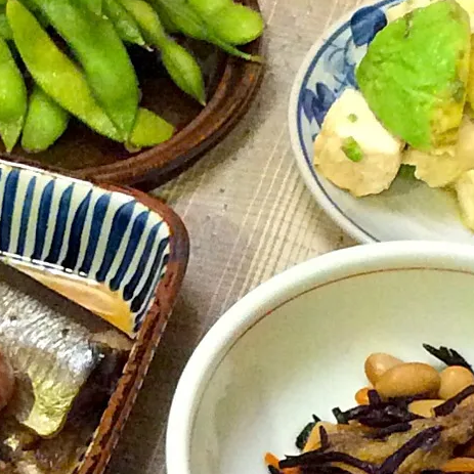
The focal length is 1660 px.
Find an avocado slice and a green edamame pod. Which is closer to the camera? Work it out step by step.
Avocado slice: at (420, 74), depth ≈ 41.6 cm
Green edamame pod: at (73, 29), depth ≈ 45.9 cm
Comparison: 41.6 < 45.9
Answer: avocado slice
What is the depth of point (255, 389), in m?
0.39
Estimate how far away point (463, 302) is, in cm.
38.9
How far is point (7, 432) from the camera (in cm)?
40.6
